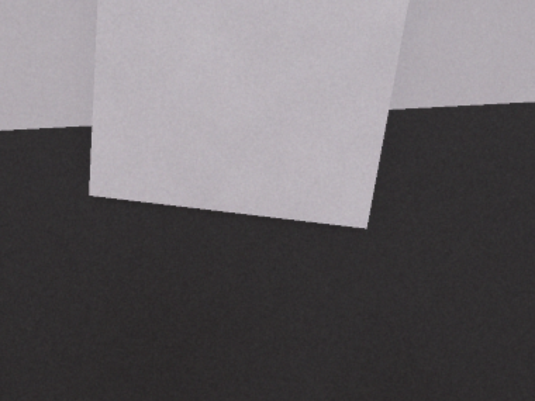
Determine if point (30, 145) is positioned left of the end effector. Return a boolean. true
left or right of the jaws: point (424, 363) right
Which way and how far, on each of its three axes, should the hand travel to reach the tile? right 0.1 cm; up 0.2 cm; forward 11.7 cm
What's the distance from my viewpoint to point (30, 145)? 22.1 cm
